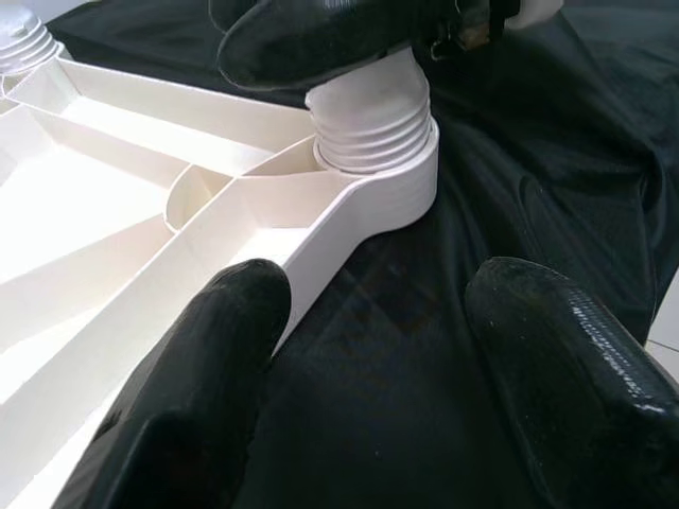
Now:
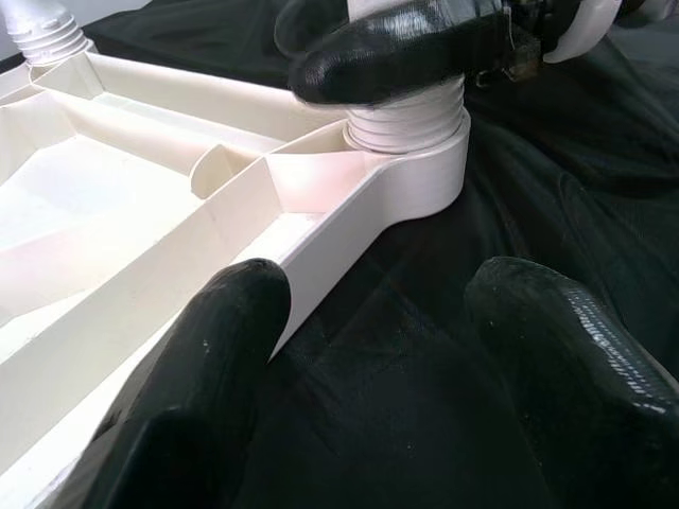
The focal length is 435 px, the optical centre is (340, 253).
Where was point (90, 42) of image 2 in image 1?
[61, 46]
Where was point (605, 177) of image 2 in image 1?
[564, 174]
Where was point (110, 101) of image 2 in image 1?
[86, 108]
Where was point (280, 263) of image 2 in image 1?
hidden
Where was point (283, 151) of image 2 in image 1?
[255, 172]
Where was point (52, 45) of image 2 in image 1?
[22, 53]
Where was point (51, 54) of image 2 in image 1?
[22, 62]
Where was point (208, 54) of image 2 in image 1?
[179, 52]
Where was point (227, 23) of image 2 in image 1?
[196, 17]
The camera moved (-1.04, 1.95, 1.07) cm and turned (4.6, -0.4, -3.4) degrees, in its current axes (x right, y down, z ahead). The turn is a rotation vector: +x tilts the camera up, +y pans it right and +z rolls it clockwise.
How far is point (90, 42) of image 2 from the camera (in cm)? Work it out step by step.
Match in image 1: (61, 46)
Lens distortion: small
Corrected for the turn = (61, 46) rotated by (-4.6, 0.4, 3.4) degrees = (86, 73)
Disparity in y = 73 - 42 = 31 px
Pixels from centre = 73 - 253 = -180 px
Depth = (focal length · move down - pixels from centre · move ahead) / disparity = (435 · 1.95 - (-180) · 1.07) / 31 = (848.25 - (-192.6)) / 31 = 1040.85 / 31 = 33.6 cm
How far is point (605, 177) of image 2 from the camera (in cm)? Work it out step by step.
Match in image 1: (564, 174)
Lens distortion: small
Corrected for the turn = (564, 174) rotated by (-4.6, 0.4, 3.4) degrees = (569, 223)
Disparity in y = 223 - 177 = 46 px
Pixels from centre = 223 - 253 = -30 px
Depth = (focal length · move down - pixels from centre · move ahead) / disparity = (435 · 1.95 - (-30) · 1.07) / 46 = (848.25 - (-32.1)) / 46 = 880.35 / 46 = 19.1 cm
